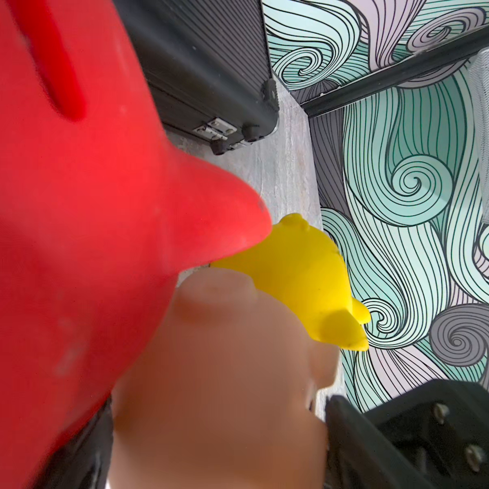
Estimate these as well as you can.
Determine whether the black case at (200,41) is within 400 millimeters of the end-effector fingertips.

yes

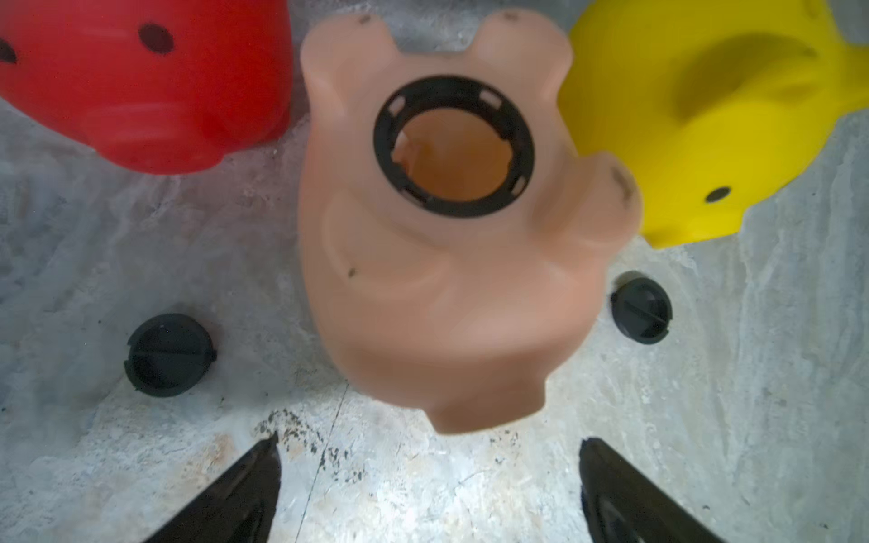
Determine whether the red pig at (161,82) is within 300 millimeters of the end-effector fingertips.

yes

